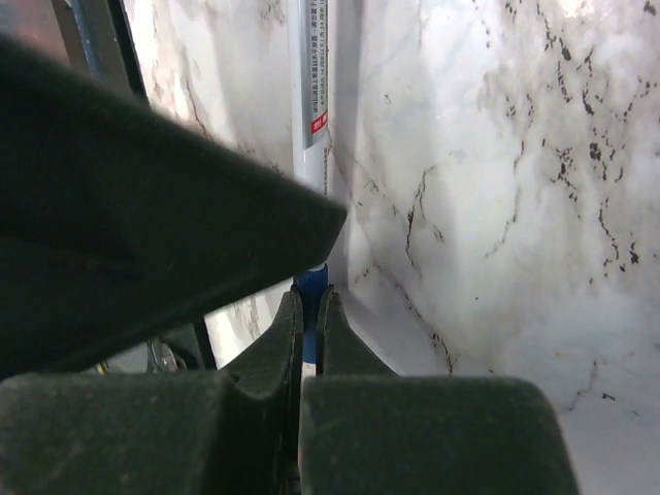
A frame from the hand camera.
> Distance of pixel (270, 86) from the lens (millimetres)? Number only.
148
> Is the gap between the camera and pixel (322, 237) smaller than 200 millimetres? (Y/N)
Y
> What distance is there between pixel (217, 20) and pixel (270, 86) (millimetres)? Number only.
44
